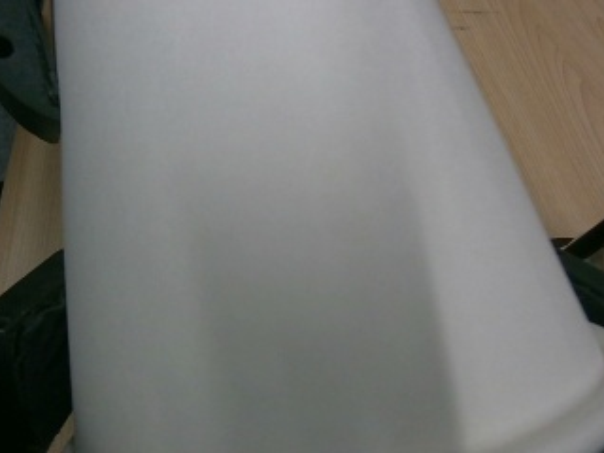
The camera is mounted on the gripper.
Depth comparison between the surface at x=295, y=369 and the surface at x=497, y=53: which is farther?
surface at x=497, y=53
I'm trying to tell which is farther from the camera, the surface at x=408, y=199 or the surface at x=463, y=29.
surface at x=463, y=29
Let me check the distance from the surface at x=463, y=29 to the surface at x=167, y=257. I need it in centimeters. Just the number.
32.8
Say the depth of the surface at x=486, y=53. I need it in centimeters. Just the number.
29.8
Give me the depth of the surface at x=167, y=257. I need it in centimeters. Just the number.
5.4
